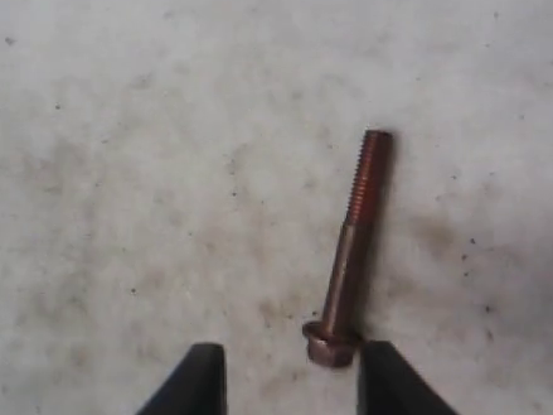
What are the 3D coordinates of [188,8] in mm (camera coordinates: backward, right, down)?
(-220, -31, -70)

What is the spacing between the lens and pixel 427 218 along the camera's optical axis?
0.191m

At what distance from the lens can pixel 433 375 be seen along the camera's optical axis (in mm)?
195

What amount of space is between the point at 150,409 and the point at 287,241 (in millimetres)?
125

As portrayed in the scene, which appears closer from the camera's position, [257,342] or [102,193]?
[257,342]

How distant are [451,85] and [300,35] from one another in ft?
0.171

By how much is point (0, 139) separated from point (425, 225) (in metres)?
0.180

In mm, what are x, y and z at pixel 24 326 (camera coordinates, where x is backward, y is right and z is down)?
(-269, -108, 51)

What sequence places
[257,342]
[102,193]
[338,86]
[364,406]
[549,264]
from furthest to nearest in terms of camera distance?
[102,193], [257,342], [338,86], [549,264], [364,406]

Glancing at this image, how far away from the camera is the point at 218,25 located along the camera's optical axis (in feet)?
0.706

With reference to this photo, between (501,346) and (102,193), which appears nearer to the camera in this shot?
(501,346)

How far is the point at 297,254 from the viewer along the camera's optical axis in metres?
0.211

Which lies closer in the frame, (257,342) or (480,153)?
(480,153)

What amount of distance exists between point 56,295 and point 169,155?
0.268ft

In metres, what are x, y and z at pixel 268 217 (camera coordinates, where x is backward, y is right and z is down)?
(-0.214, -0.003, 0.004)

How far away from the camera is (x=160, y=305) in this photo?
9.35 inches

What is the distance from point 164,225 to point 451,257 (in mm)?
106

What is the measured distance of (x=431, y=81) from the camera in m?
0.186

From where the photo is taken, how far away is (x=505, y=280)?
183mm

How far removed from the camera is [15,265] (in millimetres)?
267

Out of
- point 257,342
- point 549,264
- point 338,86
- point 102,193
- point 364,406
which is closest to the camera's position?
point 364,406

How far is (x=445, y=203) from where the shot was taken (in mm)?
188

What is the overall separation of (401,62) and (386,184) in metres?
0.038
